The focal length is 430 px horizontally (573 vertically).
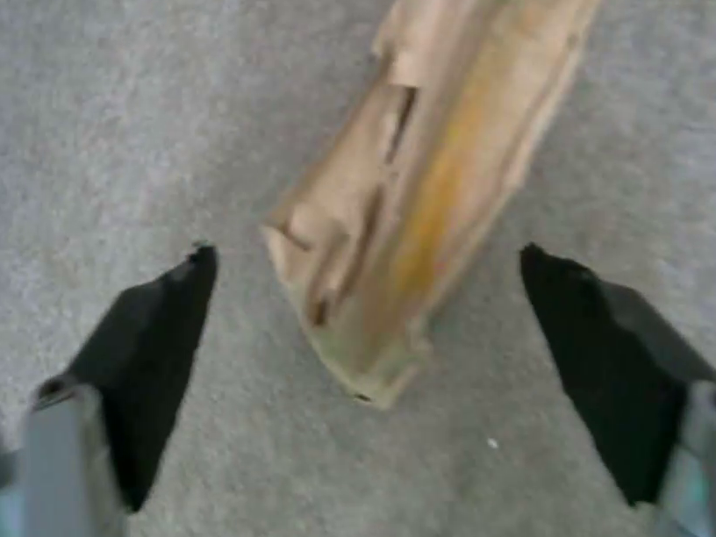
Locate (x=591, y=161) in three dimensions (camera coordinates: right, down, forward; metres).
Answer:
(0.110, -0.038, 0.206)

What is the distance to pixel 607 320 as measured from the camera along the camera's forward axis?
0.100 meters

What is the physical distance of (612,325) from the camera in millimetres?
98

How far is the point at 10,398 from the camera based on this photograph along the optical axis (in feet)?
0.718

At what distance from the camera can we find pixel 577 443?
19.7 cm

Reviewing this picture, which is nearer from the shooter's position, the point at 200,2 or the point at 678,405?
the point at 678,405

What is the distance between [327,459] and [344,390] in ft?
0.085

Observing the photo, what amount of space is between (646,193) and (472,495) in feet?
0.433

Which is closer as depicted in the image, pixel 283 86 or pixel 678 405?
pixel 678 405

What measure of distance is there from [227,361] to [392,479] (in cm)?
9.2

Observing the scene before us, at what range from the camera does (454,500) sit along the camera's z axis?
20.0 cm

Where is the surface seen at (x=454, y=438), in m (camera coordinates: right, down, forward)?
(0.045, 0.060, 0.202)

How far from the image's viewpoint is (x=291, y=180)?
0.218 metres

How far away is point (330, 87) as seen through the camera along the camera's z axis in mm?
219

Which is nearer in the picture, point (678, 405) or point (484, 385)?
point (678, 405)

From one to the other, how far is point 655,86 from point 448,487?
0.560 ft

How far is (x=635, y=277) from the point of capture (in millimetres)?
201

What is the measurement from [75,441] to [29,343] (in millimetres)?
203

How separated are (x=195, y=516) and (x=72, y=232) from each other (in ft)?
0.431

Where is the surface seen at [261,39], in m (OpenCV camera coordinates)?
(-0.051, -0.091, 0.223)

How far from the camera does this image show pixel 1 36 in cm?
23.5
